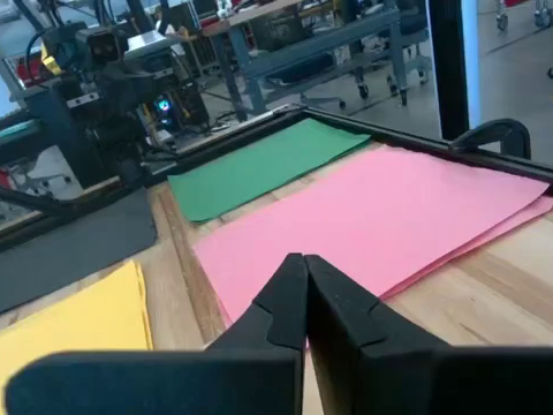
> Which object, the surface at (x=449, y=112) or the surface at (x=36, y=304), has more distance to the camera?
The surface at (x=449, y=112) is further.
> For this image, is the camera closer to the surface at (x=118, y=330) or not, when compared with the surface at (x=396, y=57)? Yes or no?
Yes.
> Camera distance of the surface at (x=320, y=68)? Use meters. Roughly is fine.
Roughly 3.3m from the viewpoint.
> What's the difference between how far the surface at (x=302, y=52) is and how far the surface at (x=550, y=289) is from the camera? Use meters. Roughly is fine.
By about 2.8m.
